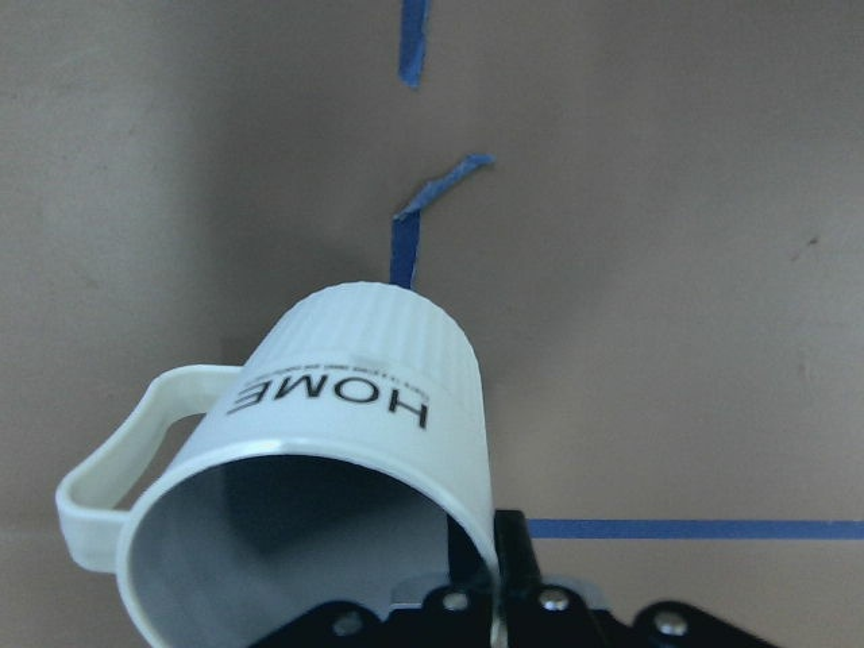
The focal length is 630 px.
Query: How far laterally do the gripper fingers have to travel to be aligned with the cup? No need to be exact.
Result: left by 67 millimetres
